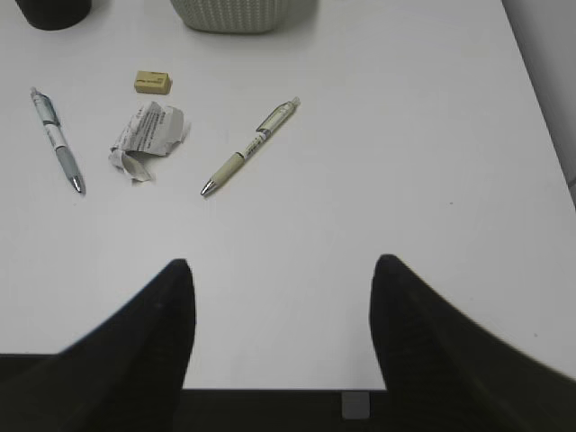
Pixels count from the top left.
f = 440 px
Tell me the along-axis distance from the gripper's tips to the blue-grey pen at (42,103).
[A] 13.1 centimetres
[B] 35.2 centimetres
[C] 21.5 centimetres
[D] 57.6 centimetres
Answer: [B]
How far is the sage-green woven-look basket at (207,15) in front of your fingers, counting only the gripper's forward direction?
[A] 20.1 centimetres
[B] 9.6 centimetres
[C] 88.9 centimetres
[D] 42.3 centimetres
Answer: [D]
How far forward of the tool tip is the small yellow eraser, along the tool axis?
[A] 17.0 centimetres
[B] 3.5 centimetres
[C] 37.1 centimetres
[D] 7.7 centimetres
Answer: [C]
Say whether the arm needs to shift left or right to align with the sage-green woven-look basket.
[A] right
[B] left
Answer: [B]
How far left or right should I steer the arm to line up with the blue-grey pen at (42,103)?
[A] 23.6 centimetres to the left
[B] 23.6 centimetres to the right
Answer: [A]
